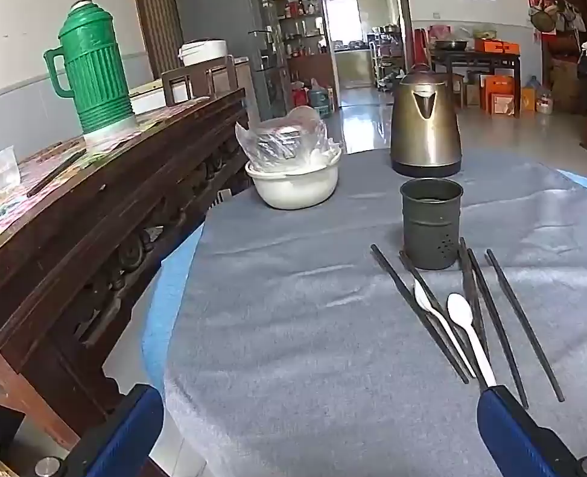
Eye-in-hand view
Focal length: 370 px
what depth is the point at <534, 355> at
Answer in a sentence. Answer: I'd estimate 0.31m.
From this vantage point, how far off is the point at <259, 307>? Answer in a sentence. Answer: It's roughly 0.46m from the lens.
how far away is the point at <382, 35> from the camera in this shot
Answer in a sentence. Answer: Its depth is about 4.32m.
Out of the point at <301, 35> and the point at <542, 149>, which is closer in? Tell me briefly. Answer: Closer: the point at <542, 149>
Where along the depth axis is the point at <108, 81>, counting from the camera? Answer in a sentence. Answer: The camera is 0.66m from the point at <108, 81>.
Range to the point at <150, 56>? Tell me briefly. Answer: Somewhere near 2.34m.
